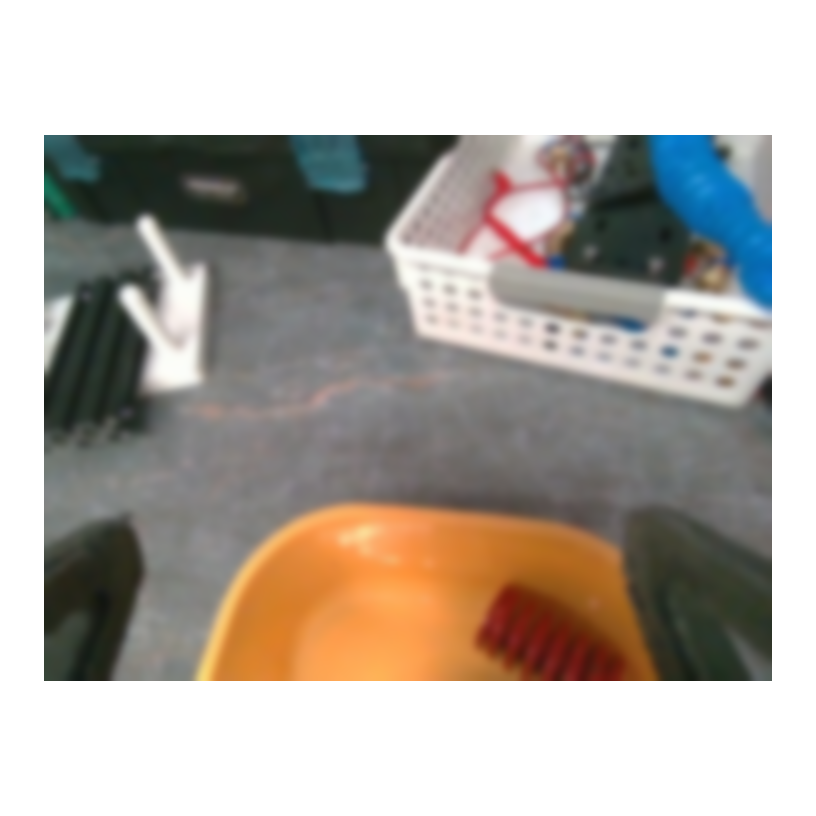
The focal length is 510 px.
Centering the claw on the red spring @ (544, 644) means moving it 6.8 cm right and 11.1 cm down.
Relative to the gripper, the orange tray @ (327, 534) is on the left.
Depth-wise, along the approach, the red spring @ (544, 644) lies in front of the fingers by 5.5 cm.
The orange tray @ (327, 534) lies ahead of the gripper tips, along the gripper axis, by 8.2 cm.
